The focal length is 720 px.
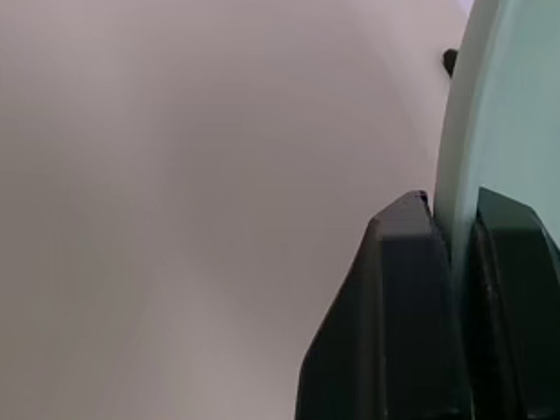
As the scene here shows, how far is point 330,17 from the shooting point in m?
0.427

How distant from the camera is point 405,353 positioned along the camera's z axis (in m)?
0.066

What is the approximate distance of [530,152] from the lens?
112mm

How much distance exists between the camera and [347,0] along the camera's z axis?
0.452 m

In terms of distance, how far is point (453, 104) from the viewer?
8.1 centimetres

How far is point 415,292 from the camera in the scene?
71 mm

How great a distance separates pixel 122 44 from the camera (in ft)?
0.946

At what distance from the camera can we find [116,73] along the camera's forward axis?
279mm

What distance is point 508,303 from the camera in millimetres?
70
